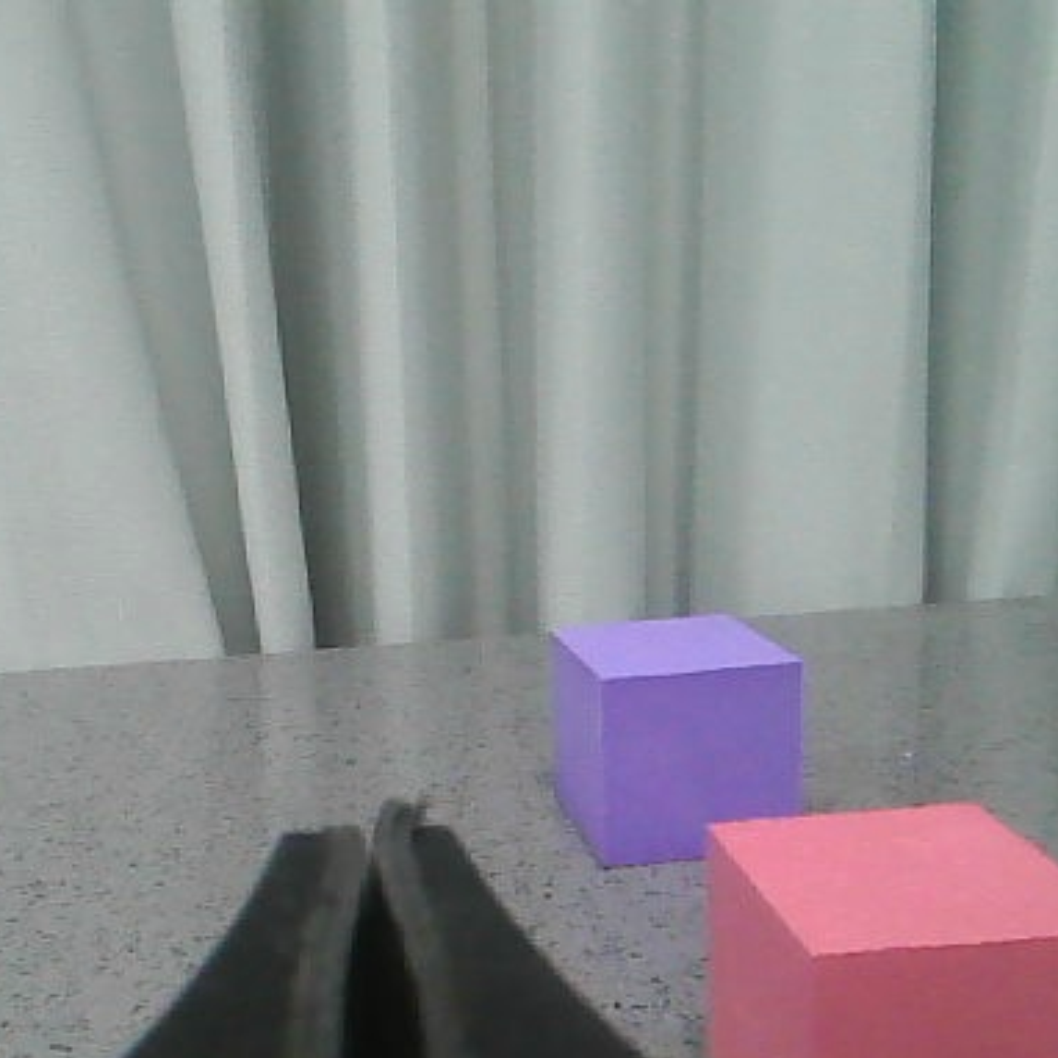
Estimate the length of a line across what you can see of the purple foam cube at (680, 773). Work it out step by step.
True size ≈ 8.0 cm
Edges: (674, 619), (684, 860)
Apparent size = √((684 - 674)² + (860 - 619)²) = 241 px
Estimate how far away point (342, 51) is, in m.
0.617
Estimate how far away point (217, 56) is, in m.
0.593
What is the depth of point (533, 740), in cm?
52.1
